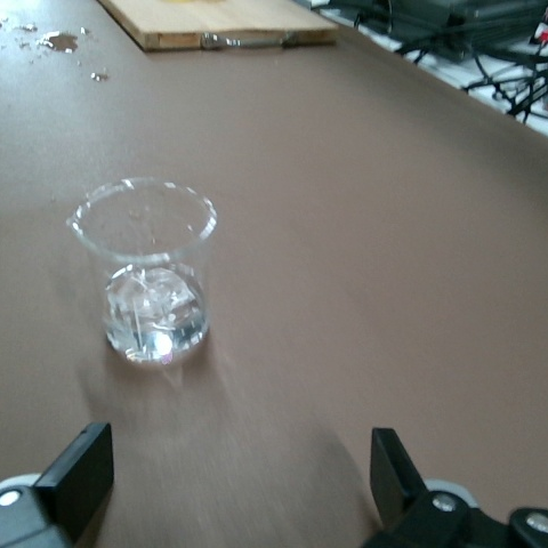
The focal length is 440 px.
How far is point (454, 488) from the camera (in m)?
0.11
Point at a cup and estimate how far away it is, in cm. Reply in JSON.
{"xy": [146, 228], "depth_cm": 24.1}
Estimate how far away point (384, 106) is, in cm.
40.7
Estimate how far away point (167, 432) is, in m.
0.16
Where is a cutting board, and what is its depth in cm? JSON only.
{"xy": [159, 23], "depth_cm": 45.7}
